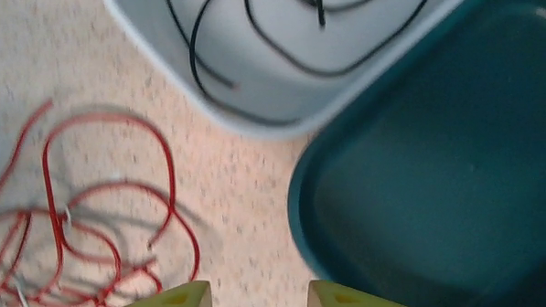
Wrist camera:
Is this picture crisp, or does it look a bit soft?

It looks a bit soft and blurry, with little fine detail.

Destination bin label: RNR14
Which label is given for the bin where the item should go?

RNR14

Looking at the image, how far left or right of the fingertips is the teal bin at [418, 172]? In mm, please. No need to be exact. Leave out the unit. Use signs: + is left.

-105

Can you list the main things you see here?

Red wires, black wires, a pale bin, a dark teal bin, a speckled surface and gripper tips.

How much more forward travel do the fingers need to be level with the teal bin at [418, 172]? In mm, please. No need to be exact. Leave out the unit.

140

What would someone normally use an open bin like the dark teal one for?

It is normally used for holding, sorting or storing items.

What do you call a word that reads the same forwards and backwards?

A palindrome

